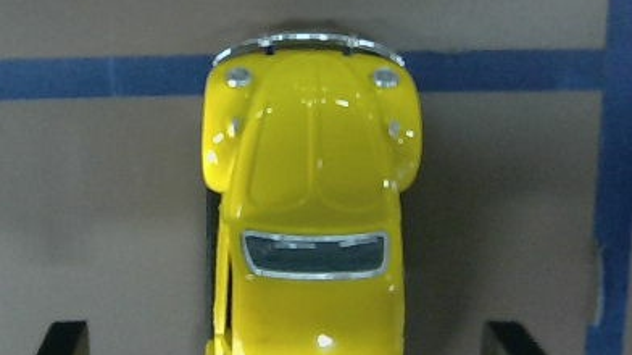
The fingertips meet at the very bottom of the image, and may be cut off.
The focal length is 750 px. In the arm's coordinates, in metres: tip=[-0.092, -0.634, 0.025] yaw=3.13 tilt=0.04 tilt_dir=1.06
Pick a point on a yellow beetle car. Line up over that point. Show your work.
Yellow beetle car: at (310, 129)
Where the gripper would land: (281, 348)
Offset right in the picture ≈ 0.006 m
Offset up in the picture ≈ 0.047 m
Picture right, in the arm's axes = (cos(yaw), sin(yaw)) = (cos(3.13), sin(3.13)) = (-1.000, 0.012)
Picture up, in the arm's axes = (-sin(yaw), cos(yaw)) = (-0.012, -1.000)
Move = offset right · picture right + offset up · picture up = 0.006 · (-1.000, 0.012) + 0.047 · (-0.012, -1.000) = (-0.007, -0.047) m
Target = tip + move = (-0.092, -0.634) + (-0.007, -0.047) = (-0.099, -0.681) m
Length of the move = √((-0.007)² + (-0.047)²) = 0.048 m
Already lined up (within 0.02 m)? 0.048 ≥ 0.02, so no
